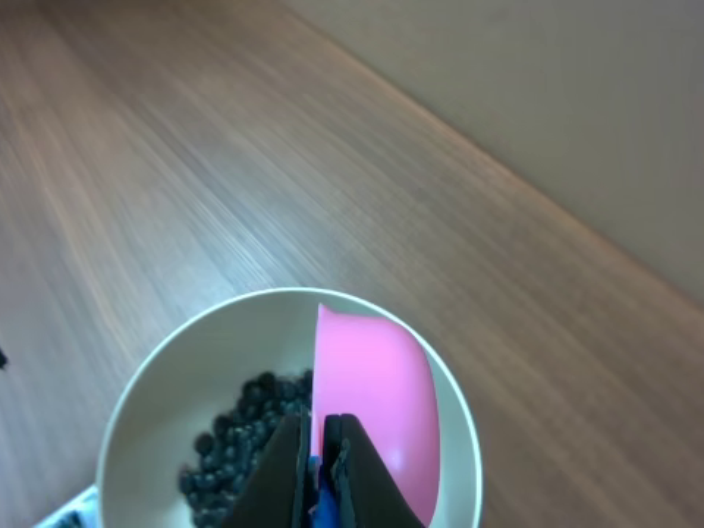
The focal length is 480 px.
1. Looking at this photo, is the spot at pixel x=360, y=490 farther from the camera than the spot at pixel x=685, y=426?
no
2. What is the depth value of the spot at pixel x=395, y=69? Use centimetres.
Estimated at 52.5 centimetres.
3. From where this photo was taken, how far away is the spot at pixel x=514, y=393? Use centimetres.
Its depth is about 33.1 centimetres.
